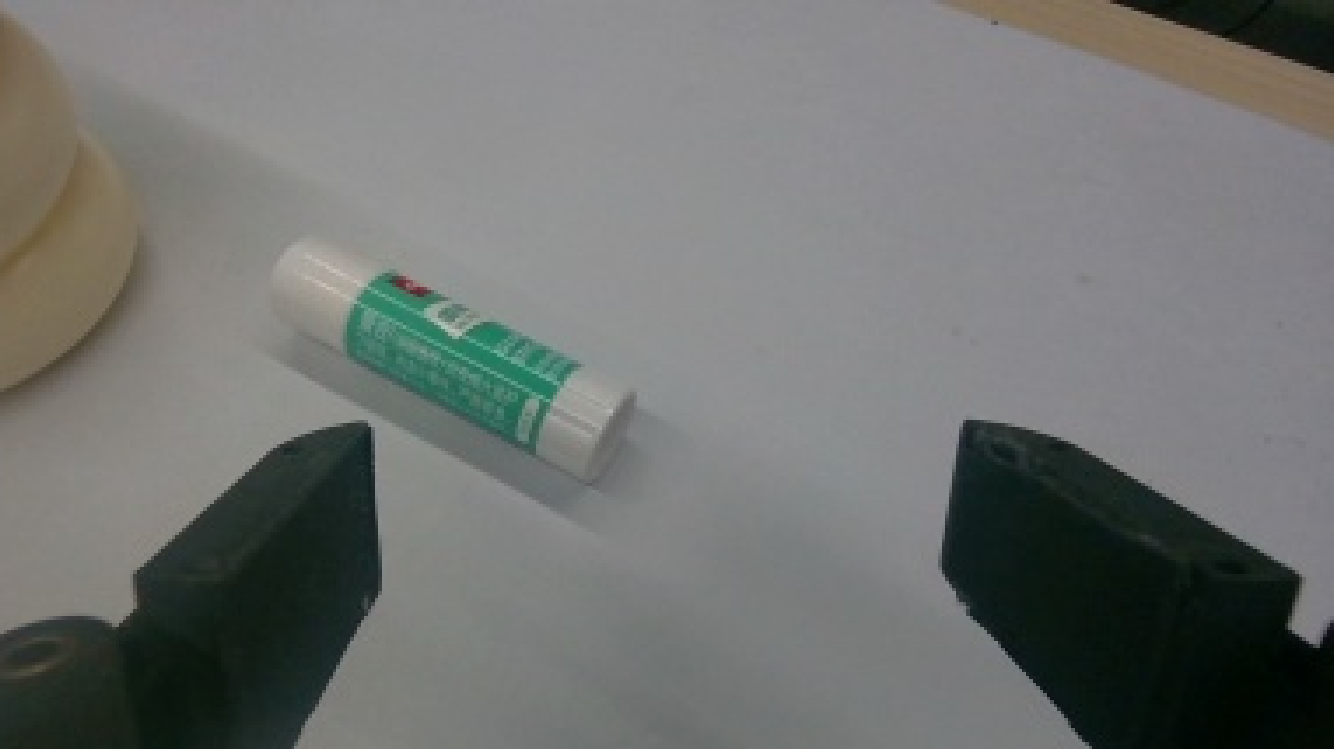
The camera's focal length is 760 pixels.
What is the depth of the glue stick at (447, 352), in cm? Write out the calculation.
True span ≈ 2.5 cm
Edge pixels: (423, 398), (471, 309)
Span in the image = √((471 − 423)² + (398 − 309)²) = 101 px
Depth = focal length × true span / span in the image = 760 × 2.5 / 101 = 18.8 cm
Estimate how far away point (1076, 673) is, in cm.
7.5
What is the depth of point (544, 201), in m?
0.243
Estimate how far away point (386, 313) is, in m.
0.185
